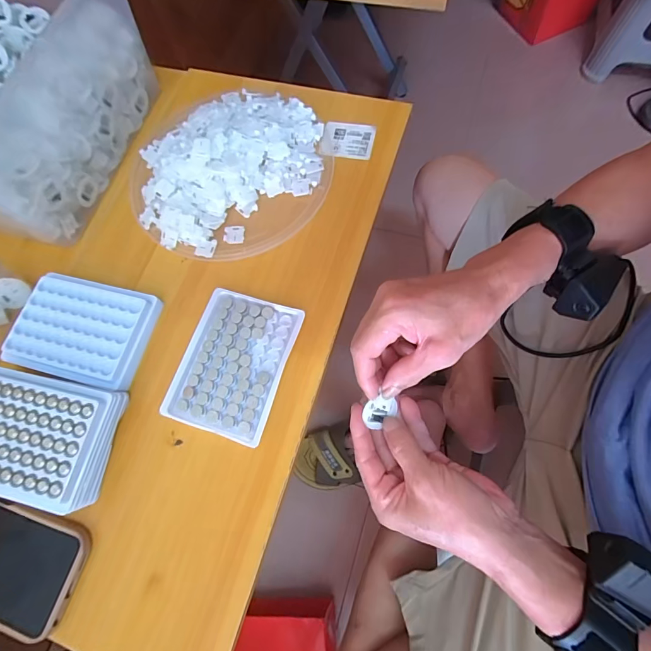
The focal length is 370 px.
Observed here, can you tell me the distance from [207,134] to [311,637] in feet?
2.445

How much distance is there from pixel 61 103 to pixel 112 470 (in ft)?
1.096

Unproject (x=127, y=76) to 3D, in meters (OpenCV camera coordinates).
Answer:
(-0.217, -0.272, 0.409)

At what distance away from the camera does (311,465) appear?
0.753m

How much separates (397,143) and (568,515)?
42.3cm

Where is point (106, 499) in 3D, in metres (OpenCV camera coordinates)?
(-0.187, 0.149, 0.319)

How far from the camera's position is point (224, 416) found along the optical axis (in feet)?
1.080

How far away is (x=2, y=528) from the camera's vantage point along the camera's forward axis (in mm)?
311

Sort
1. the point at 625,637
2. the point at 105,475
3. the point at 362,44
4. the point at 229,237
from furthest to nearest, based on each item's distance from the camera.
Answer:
the point at 362,44 → the point at 229,237 → the point at 105,475 → the point at 625,637

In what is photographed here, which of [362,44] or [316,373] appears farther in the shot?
[362,44]

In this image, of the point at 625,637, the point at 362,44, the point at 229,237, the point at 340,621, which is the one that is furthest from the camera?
the point at 362,44

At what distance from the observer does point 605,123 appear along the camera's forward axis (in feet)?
3.306

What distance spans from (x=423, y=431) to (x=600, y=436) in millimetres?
153

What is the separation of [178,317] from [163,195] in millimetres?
133

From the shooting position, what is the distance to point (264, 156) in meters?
0.408

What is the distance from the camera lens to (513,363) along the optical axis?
0.478 meters

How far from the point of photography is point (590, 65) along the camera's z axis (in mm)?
943

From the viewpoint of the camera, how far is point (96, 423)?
0.308m

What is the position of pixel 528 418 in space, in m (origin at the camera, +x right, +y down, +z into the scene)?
(0.238, 0.109, 0.438)

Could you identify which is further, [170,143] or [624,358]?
[170,143]

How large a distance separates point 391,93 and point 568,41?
1.543 feet

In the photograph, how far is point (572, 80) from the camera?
994 mm
